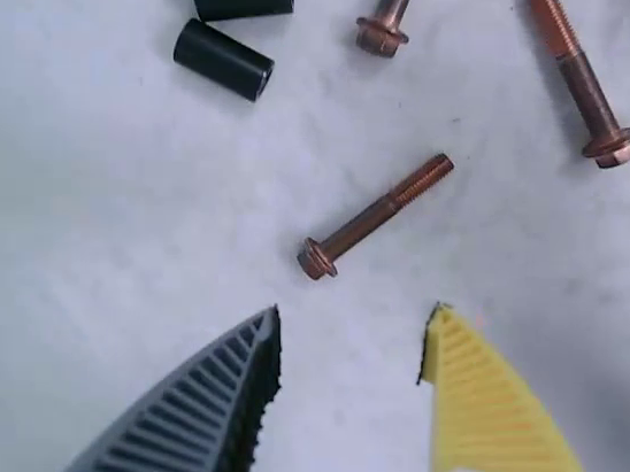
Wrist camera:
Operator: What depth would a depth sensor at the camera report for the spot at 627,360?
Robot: 0.237 m
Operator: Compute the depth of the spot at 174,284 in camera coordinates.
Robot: 0.237 m
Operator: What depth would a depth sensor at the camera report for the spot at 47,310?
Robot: 0.243 m
